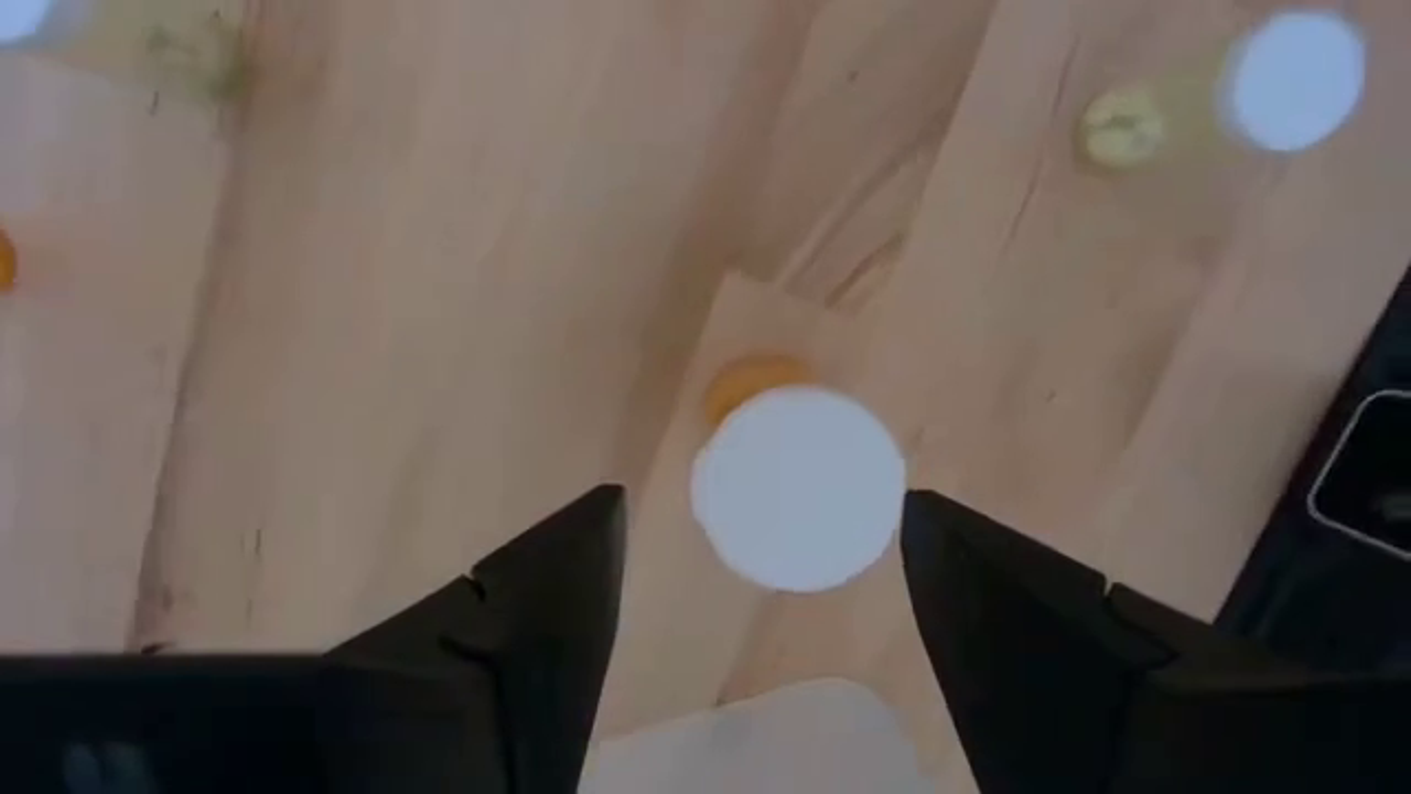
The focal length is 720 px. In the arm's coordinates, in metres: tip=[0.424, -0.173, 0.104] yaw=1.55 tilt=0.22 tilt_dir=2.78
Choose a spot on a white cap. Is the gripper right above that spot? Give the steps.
White cap: pixel (801, 466)
Going straight down, the gripper lands at: (743, 464)
Gap right in the image ~ 0.012 m
Gap up in the image ~ -0.001 m
Image right, in the arm's axes = (cos(yaw), sin(yaw)) = (cos(1.55), sin(1.55)) = (0.021, 1.000)
Image up, in the arm's axes = (-sin(yaw), cos(yaw)) = (-1.000, 0.021)
Move = gap right * image right + gap up * image up = 0.012 * (0.021, 1.000) + (-0.001) * (-1.000, 0.021) = (0.001, 0.012) m
Target = tip + move = (0.424, -0.173) + (0.001, 0.012) = (0.425, -0.161) m
Length of the move = sqrt(0.001**2 + 0.012**2) = 0.012 m
Lined up (within 0.02 m)? 0.012 < 0.02, so yes
